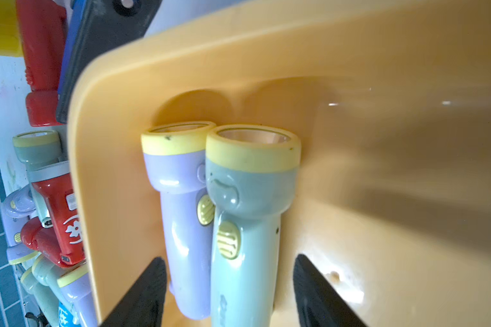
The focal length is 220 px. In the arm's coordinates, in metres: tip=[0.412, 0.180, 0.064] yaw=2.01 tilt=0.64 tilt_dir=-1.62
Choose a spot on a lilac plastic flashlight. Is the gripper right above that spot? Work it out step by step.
Lilac plastic flashlight: pixel (180, 195)
Going straight down, the gripper lands at: (235, 253)
Gap right in the image ≈ -0.039 m
Gap up in the image ≈ 0.015 m
Image right, in the arm's axes = (cos(yaw), sin(yaw)) = (cos(2.01), sin(2.01)) = (-0.425, 0.905)
Image up, in the arm's axes = (-sin(yaw), cos(yaw)) = (-0.905, -0.425)
Move = gap right × image right + gap up × image up = -0.039 × (-0.425, 0.905) + 0.015 × (-0.905, -0.425) = (0.003, -0.042) m
Goal = tip + move = (0.412, 0.180) + (0.003, -0.042) = (0.415, 0.138) m
Length of the move = √(0.003² + (-0.042)²) = 0.042 m
Lined up (within 0.02 m)? 0.042 ≥ 0.02, so no
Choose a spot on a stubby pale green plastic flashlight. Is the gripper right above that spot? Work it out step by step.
Stubby pale green plastic flashlight: pixel (246, 208)
Going straight down, the gripper lands at: (235, 253)
Gap right in the image ≈ 0.006 m
Gap up in the image ≈ 0.023 m
Image right, in the arm's axes = (cos(yaw), sin(yaw)) = (cos(2.01), sin(2.01)) = (-0.425, 0.905)
Image up, in the arm's axes = (-sin(yaw), cos(yaw)) = (-0.905, -0.425)
Move = gap right × image right + gap up × image up = 0.006 × (-0.425, 0.905) + 0.023 × (-0.905, -0.425) = (-0.023, -0.004) m
Goal = tip + move = (0.412, 0.180) + (-0.023, -0.004) = (0.389, 0.176) m
Length of the move = √((-0.023)² + (-0.004)²) = 0.023 m
Lined up (within 0.02 m)? 0.023 ≥ 0.02, so no
